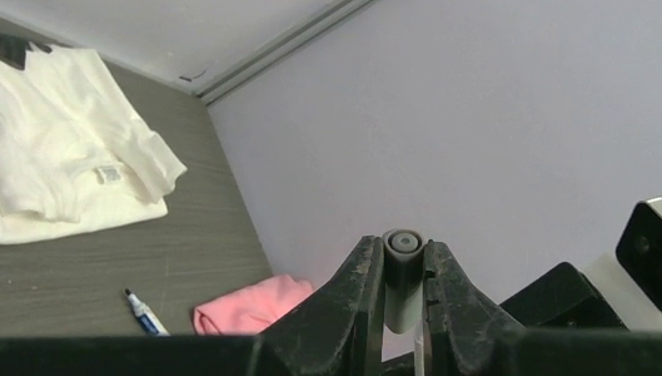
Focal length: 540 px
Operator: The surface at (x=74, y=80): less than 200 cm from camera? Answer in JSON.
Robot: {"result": true}
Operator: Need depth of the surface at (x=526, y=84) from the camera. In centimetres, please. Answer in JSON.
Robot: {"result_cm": 79.8}
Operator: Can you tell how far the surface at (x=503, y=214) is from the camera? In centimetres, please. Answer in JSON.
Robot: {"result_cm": 79.4}
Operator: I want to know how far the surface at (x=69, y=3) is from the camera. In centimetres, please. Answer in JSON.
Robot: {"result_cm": 72.3}
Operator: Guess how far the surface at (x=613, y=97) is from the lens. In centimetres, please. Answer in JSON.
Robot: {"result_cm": 74.3}
